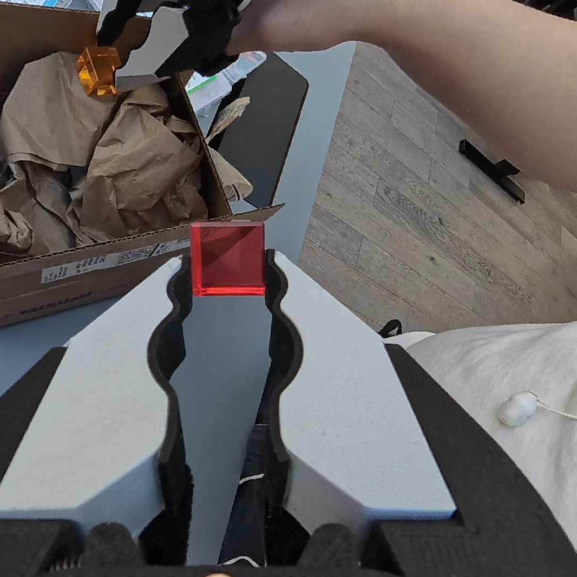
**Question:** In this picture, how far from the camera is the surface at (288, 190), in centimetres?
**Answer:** Roughly 61.1 centimetres.

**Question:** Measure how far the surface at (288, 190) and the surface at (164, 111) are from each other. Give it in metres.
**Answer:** The distance is about 0.282 metres.

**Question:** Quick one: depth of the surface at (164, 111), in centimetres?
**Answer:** Maybe 34.7 centimetres.

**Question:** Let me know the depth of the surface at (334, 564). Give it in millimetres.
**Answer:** I'd estimate 57 millimetres.

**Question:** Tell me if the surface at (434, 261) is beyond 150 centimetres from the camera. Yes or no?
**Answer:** yes

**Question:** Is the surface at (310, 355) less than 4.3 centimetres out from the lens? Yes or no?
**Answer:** no

